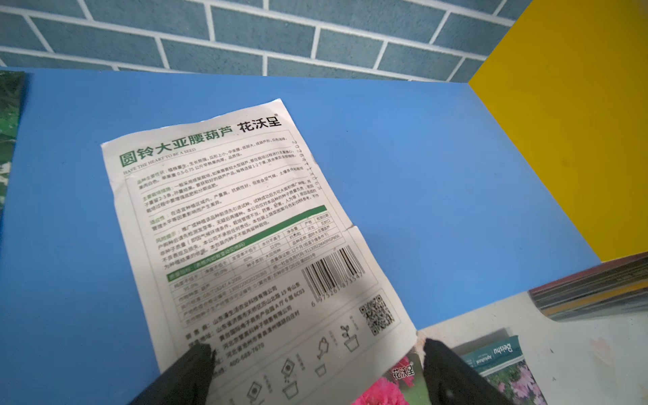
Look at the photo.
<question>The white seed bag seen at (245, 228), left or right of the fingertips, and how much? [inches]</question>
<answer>About 1.5 in left.</answer>
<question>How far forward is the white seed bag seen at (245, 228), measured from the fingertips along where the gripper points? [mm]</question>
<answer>About 44 mm along the axis.</answer>
